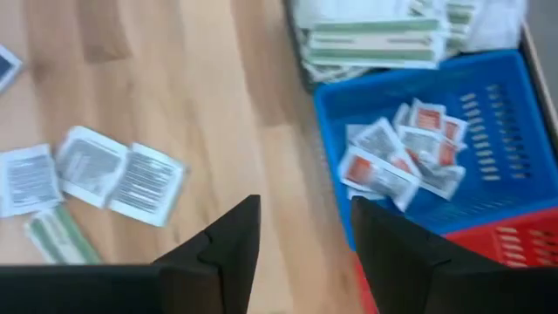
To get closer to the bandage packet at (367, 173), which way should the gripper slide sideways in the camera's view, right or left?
right
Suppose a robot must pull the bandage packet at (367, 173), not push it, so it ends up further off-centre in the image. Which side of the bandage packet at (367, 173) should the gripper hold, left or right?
right
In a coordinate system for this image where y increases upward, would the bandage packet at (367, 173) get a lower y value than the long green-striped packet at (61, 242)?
no
